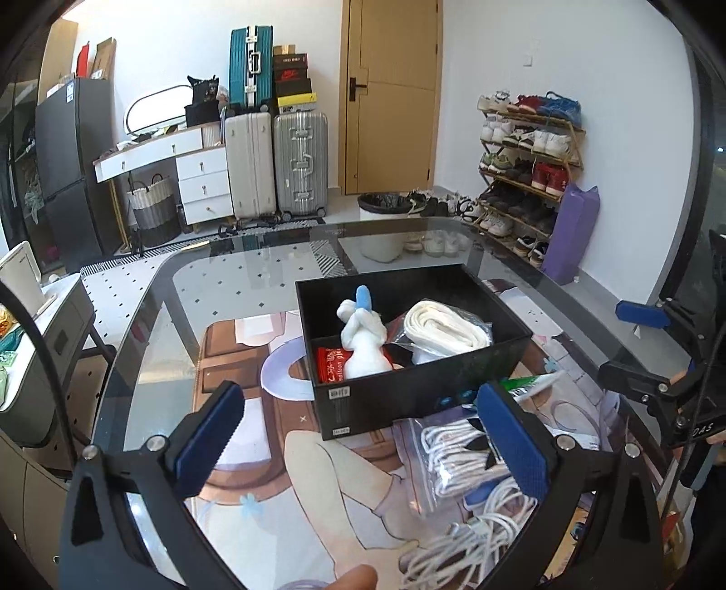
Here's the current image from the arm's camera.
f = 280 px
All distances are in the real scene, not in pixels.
The vector from the spot at pixel (277,182) to the spot at pixel (556,230) has a length of 167 centimetres.
From the look of it, the spot at pixel (519,250) is 147 centimetres from the camera.
Relative to the camera, the spot at pixel (277,182) sits at a depth of 164 centimetres.
The spot at pixel (519,250) lies at a distance from the spot at pixel (409,172) of about 137 centimetres.
The camera sees the spot at pixel (556,118) at a depth of 91 centimetres.
The estimated distance from the spot at pixel (556,118) to the spot at pixel (309,140) is 143 centimetres.
Looking at the spot at pixel (255,337) and the spot at pixel (309,140), what sits nearer the lens is the spot at pixel (255,337).
